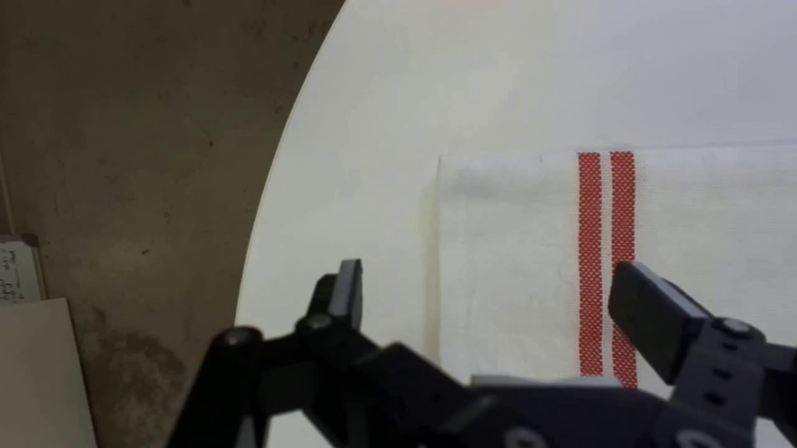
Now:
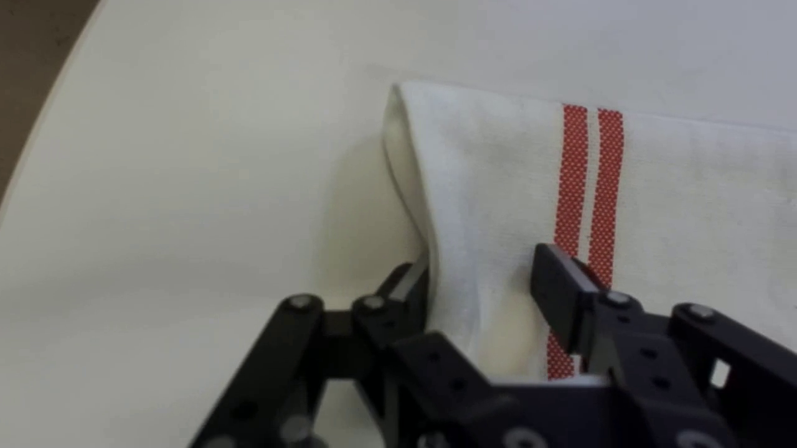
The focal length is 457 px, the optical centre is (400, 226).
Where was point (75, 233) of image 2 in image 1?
[283, 268]
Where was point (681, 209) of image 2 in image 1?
[696, 225]
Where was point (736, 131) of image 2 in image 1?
[757, 151]
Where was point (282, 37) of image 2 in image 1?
[380, 140]
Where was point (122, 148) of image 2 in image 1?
[301, 219]
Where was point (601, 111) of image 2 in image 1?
[613, 153]
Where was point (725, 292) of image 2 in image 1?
[749, 293]
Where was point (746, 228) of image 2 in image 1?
[772, 236]
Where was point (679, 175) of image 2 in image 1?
[693, 197]
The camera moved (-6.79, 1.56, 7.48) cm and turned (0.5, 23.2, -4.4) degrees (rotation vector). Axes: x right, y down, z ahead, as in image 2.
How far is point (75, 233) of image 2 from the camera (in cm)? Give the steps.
Match in image 1: (283, 268)
Lens distortion: small
Corrected for the turn = (283, 268) rotated by (-0.5, -23.2, 4.4) degrees = (44, 263)
Parallax in x = 44 - 75 = -31 px
Pixels from centre = 44 - 400 = -356 px
Depth = (focal length · move right - pixels from centre · move ahead) / parallax = (457 · (-6.79) - (-356) · 7.48) / (-31) = (-3103.03 - (-2662.88)) / (-31) = -440.15 / (-31) = 14.2 cm
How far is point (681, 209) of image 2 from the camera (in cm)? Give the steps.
Match in image 1: (696, 225)
Lens distortion: small
Corrected for the turn = (696, 225) rotated by (-0.5, -23.2, 4.4) degrees = (478, 242)
Parallax in x = 478 - 681 = -203 px
Pixels from centre = 478 - 400 = 78 px
Depth = (focal length · move right - pixels from centre · move ahead) / parallax = (457 · (-6.79) - 78 · 7.48) / (-203) = (-3103.03 - 583.44) / (-203) = -3686.47 / (-203) = 18.2 cm
